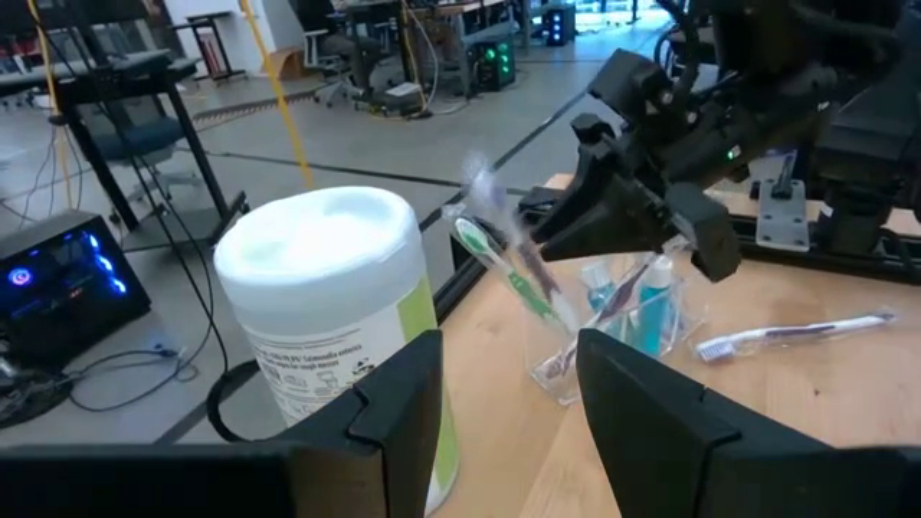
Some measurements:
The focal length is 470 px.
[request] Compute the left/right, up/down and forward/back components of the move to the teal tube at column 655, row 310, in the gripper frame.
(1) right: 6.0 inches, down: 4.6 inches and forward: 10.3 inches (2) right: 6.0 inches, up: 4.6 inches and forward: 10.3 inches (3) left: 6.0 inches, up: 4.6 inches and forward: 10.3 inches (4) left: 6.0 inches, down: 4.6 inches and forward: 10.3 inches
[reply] 1
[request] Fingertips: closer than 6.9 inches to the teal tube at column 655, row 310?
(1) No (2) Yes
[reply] 1
